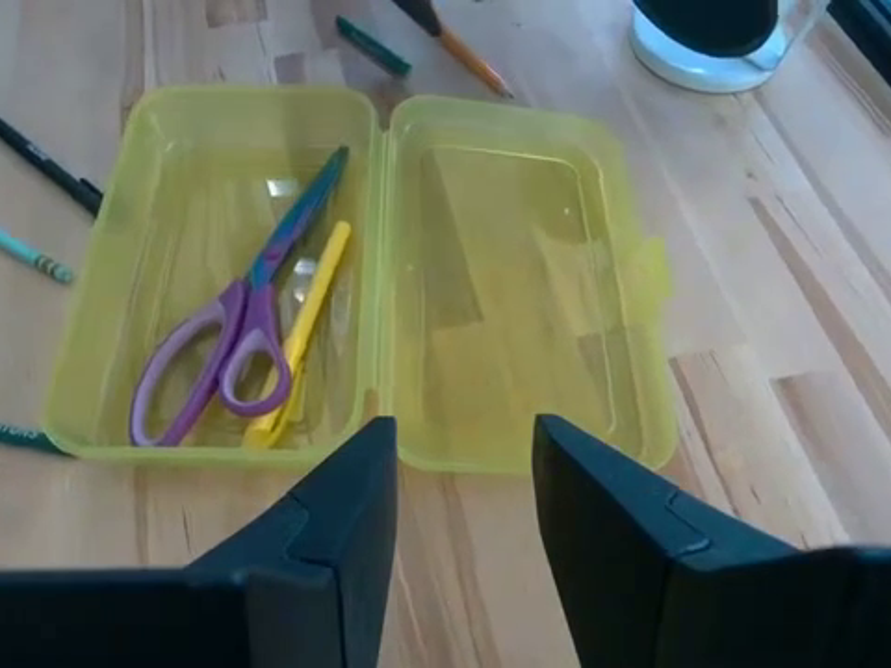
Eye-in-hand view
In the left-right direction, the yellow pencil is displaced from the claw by 6.6 cm left.
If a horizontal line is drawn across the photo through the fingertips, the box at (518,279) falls above it.
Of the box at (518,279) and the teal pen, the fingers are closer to the box.
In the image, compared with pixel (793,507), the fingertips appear higher.
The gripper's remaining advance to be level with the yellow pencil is 19.0 cm.
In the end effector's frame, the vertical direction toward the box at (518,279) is down.
